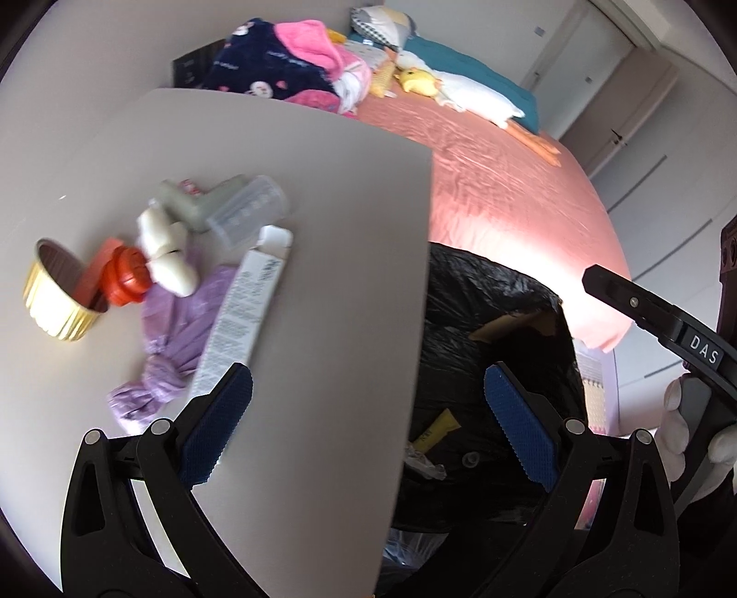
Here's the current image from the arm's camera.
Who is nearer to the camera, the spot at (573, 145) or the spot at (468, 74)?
From the camera's viewpoint, the closer of the spot at (573, 145) and the spot at (468, 74) is the spot at (468, 74).
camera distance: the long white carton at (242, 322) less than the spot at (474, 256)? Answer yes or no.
Yes
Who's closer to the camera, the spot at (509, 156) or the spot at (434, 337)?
Between the spot at (434, 337) and the spot at (509, 156), the nearer to the camera turns out to be the spot at (434, 337).
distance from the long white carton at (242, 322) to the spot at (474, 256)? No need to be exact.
The Euclidean distance from the long white carton at (242, 322) to the spot at (474, 256) measures 36 cm.
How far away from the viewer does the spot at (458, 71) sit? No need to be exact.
The distance between the camera and the spot at (458, 71) comes out to 122 cm.
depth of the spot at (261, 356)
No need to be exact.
The spot at (261, 356) is at a depth of 18 cm.
